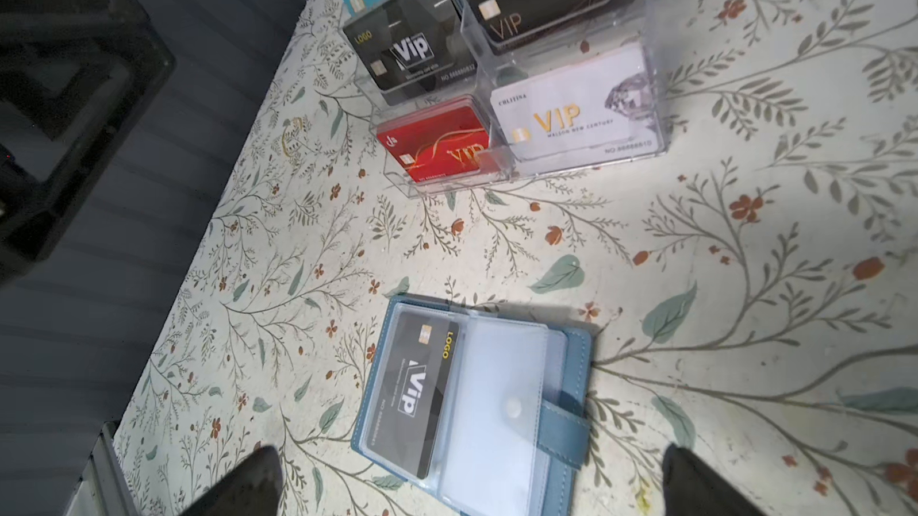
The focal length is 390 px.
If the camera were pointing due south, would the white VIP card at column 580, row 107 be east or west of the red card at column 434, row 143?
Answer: West.
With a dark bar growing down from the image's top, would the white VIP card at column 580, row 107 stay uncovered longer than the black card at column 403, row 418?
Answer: No.
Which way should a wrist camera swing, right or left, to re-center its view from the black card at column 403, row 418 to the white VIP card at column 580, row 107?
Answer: Right.
